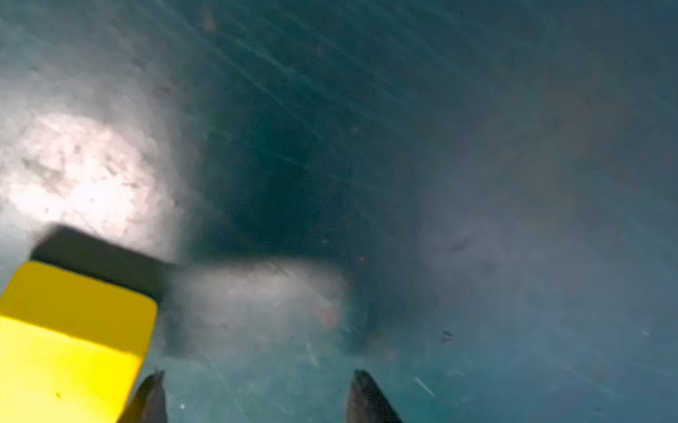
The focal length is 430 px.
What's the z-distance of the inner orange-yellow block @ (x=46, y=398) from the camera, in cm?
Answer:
8.1 centimeters.
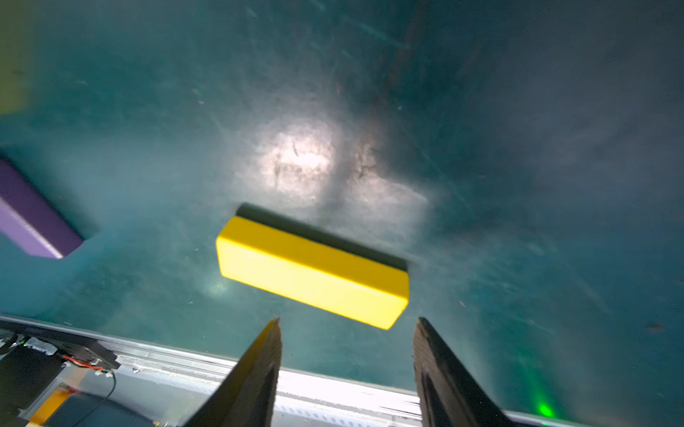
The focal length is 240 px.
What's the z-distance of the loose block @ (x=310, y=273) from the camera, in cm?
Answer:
10.7 centimeters.
